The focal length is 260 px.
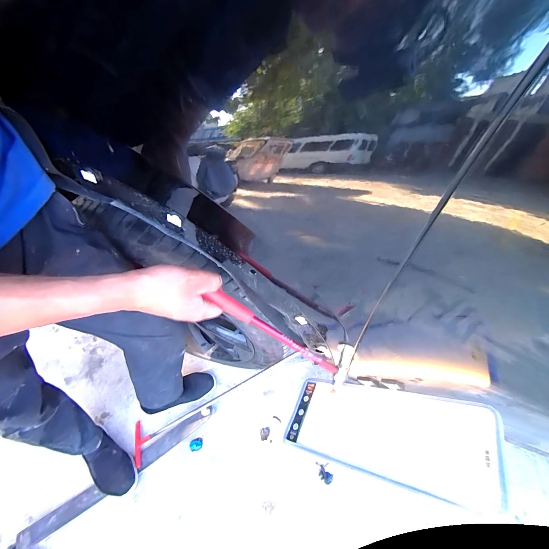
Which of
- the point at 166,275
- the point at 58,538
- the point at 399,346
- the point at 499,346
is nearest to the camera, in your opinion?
the point at 166,275

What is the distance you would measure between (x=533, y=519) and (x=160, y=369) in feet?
4.481

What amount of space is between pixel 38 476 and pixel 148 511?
396 millimetres

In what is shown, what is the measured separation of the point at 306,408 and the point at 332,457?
119 mm

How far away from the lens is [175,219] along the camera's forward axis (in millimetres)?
343

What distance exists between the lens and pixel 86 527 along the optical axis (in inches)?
30.16

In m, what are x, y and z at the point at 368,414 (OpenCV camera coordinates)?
(0.214, 0.318, 0.586)

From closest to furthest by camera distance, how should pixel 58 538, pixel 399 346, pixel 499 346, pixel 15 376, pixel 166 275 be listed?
pixel 166 275 < pixel 499 346 < pixel 399 346 < pixel 15 376 < pixel 58 538

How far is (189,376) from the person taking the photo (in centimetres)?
93.4

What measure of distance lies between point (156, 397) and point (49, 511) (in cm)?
50.5

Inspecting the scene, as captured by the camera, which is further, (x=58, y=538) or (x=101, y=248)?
(x=58, y=538)

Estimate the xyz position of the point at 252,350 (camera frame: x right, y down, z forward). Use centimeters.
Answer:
(-5.9, 20.9, 70.7)

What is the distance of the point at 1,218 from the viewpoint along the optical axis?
0.973ft

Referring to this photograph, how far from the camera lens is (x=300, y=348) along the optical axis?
1.311 ft

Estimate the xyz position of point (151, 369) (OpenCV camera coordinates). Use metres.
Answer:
(-0.295, 0.227, 0.619)

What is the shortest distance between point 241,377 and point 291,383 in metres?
0.194

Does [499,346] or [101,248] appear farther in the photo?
[101,248]

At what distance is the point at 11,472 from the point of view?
0.822 metres

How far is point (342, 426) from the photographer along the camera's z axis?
1.939 feet

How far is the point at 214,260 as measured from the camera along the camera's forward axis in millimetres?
387

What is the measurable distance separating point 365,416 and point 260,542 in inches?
22.64

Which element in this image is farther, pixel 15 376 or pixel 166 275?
pixel 15 376

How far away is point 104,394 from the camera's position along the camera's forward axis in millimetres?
946
